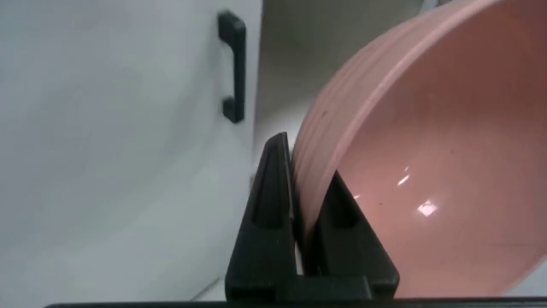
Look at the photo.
The camera depth at the black handle near [239, 68] is 25.0 centimetres.
The camera sees the white cabinet door near [111, 129] at a depth of 22.8 centimetres.
The distance from the camera to pixel [143, 32] comes out to 19.2 centimetres.
Comparing the pink bowl near [427, 145] with pixel [466, 81], the object at greater depth is the pink bowl near [427, 145].
The z-distance from the camera to pixel [518, 43] is 10.9 centimetres.
